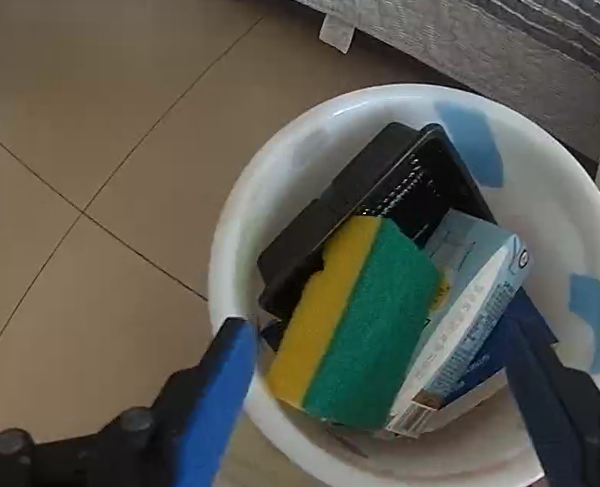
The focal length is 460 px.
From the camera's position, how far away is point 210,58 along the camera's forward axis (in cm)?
61.8

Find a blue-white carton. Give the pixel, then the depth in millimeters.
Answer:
(465, 316), 211 millimeters

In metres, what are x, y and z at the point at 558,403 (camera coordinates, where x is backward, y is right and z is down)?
(-0.074, 0.048, 0.032)

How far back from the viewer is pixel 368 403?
0.194m

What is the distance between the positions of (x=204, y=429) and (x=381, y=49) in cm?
62.1

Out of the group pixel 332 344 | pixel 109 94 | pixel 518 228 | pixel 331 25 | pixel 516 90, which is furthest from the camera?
pixel 109 94

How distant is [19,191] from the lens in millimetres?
536

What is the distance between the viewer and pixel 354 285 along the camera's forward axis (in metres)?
0.183

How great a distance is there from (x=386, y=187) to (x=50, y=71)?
644 millimetres

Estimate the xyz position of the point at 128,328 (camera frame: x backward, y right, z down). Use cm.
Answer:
(-47.8, -18.9, 9.4)

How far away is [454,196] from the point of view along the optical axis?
23.4 cm

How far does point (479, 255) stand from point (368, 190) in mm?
67

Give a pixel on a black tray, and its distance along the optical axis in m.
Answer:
(390, 187), 0.206 m

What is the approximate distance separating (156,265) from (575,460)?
0.489 meters

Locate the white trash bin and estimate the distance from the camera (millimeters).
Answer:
(496, 464), 161 millimeters

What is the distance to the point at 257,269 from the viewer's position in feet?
0.684

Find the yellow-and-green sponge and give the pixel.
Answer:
(357, 328)

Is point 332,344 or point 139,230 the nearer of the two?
point 332,344

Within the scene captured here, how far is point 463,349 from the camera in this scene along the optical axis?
21.5 centimetres

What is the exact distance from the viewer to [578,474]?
0.060 meters
